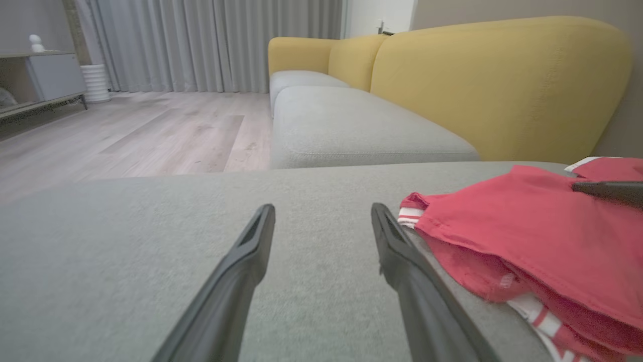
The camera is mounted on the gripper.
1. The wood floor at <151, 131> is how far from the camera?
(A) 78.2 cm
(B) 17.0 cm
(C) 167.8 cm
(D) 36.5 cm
C
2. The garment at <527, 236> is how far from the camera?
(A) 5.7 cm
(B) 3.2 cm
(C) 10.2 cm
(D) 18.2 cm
D
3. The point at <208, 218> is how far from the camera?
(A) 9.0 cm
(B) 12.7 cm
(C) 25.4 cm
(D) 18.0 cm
C
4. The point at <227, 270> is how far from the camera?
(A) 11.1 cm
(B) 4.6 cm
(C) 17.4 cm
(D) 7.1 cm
D
